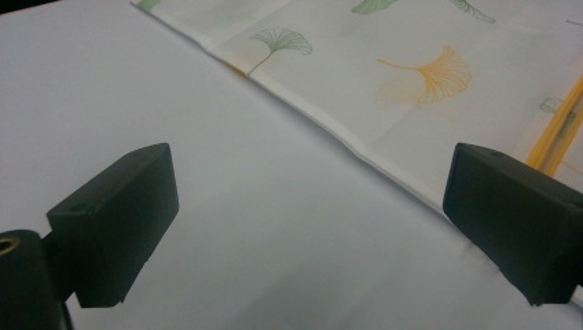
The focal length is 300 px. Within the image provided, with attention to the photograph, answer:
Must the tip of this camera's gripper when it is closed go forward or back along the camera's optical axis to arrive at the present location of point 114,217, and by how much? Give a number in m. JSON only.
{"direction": "back", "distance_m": 0.042}

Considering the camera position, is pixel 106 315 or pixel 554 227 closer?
pixel 554 227

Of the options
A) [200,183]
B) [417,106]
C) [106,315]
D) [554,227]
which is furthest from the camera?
[417,106]

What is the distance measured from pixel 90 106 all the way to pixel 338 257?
0.678 ft

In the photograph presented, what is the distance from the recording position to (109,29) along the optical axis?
298 mm

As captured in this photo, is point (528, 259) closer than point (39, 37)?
Yes

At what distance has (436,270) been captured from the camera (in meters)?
0.14

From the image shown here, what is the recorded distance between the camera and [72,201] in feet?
0.21

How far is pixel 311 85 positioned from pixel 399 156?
0.08 m

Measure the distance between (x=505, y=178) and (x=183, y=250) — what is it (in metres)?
0.13

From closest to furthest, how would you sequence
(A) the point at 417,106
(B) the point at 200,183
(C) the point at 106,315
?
(C) the point at 106,315, (B) the point at 200,183, (A) the point at 417,106

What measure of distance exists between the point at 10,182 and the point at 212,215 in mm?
126

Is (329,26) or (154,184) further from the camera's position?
(329,26)

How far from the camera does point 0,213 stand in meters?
0.16

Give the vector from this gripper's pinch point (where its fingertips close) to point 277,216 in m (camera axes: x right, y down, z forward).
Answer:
(-0.012, 0.031, 0.048)

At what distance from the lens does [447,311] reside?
0.411ft

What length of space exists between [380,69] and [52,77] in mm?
266

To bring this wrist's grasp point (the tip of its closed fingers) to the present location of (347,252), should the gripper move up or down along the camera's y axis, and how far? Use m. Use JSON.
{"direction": "down", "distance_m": 0.046}

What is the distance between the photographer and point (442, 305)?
0.416 ft

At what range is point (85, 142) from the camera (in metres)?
0.19

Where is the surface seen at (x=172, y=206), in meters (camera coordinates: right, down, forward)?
(-0.037, 0.013, 0.092)

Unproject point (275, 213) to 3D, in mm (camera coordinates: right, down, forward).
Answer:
(-8, 25, 157)

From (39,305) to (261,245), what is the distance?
102mm

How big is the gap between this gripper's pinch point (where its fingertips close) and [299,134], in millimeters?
91

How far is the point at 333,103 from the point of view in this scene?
0.683 feet

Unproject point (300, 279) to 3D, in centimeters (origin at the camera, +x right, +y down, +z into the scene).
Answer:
(0.4, 5.2, 13.4)

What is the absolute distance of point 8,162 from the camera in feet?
0.60
